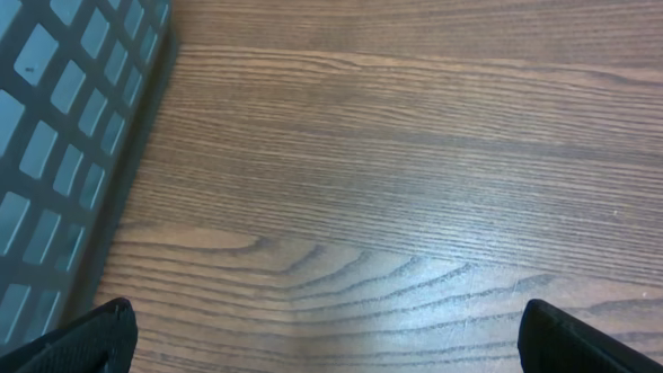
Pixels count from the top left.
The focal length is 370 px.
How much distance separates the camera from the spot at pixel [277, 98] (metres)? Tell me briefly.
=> From where the picture was taken, the spot at pixel [277, 98] is about 0.287 m away.
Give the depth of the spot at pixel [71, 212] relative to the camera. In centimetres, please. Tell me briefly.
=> From the viewpoint of this photo, the spot at pixel [71, 212] is 18.6 cm away.
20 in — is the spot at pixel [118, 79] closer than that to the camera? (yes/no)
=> yes
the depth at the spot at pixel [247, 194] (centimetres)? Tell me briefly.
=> The range from the camera to the spot at pixel [247, 194] is 25.7 cm.
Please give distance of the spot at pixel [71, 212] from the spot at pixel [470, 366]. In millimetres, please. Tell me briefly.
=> Straight-line distance, the spot at pixel [71, 212] to the spot at pixel [470, 366]: 233 mm.
